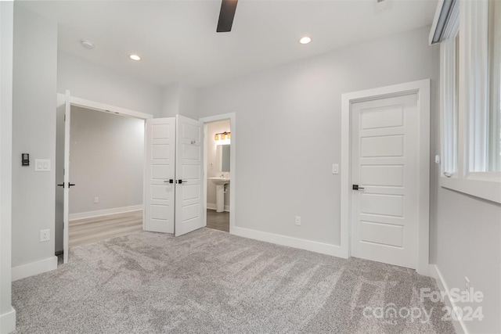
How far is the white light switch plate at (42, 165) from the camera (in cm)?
233.8
